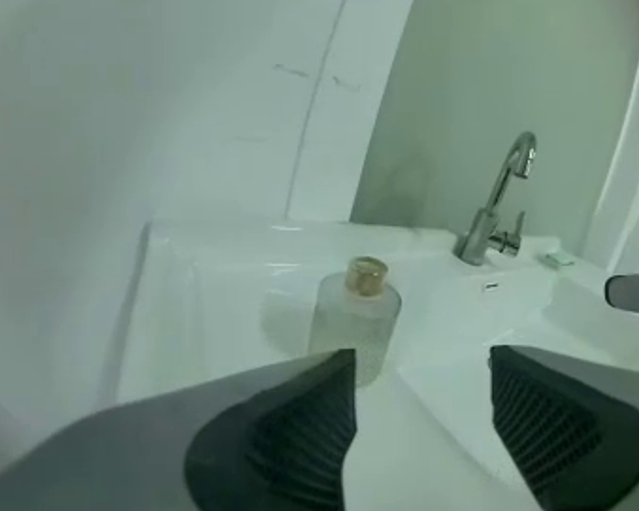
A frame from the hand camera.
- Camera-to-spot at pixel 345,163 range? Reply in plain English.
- Somewhere near 15.6 inches.
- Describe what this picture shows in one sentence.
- A frosted bottle with a tan top stands on a white sink unit near a chrome faucet, with dark ribbed gripper fingers in the foreground.
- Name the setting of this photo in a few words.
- A white bathroom sink
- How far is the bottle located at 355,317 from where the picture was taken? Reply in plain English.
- I'd estimate 8.2 inches.
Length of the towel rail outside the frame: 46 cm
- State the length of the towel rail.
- The towel rail is 46 cm long.
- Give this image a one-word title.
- Washbasin
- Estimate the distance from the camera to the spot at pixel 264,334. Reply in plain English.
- I'd say 10.7 inches.
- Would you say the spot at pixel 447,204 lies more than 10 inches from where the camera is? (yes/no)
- Yes
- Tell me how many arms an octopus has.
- An octopus has eight arms.
